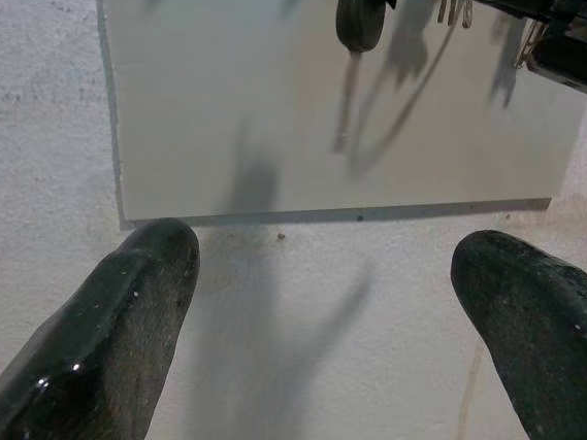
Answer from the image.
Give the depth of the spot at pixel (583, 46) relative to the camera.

approximately 5.4 inches

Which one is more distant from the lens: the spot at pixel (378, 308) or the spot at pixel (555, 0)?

the spot at pixel (378, 308)

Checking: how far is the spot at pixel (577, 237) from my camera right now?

approximately 13.1 inches

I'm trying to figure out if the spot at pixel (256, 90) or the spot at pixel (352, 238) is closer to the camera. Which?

the spot at pixel (256, 90)

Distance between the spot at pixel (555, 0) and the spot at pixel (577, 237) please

approximately 10.2 inches

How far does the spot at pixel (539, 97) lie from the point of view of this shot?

approximately 10.5 inches

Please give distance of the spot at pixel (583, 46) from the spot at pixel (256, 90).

approximately 5.7 inches

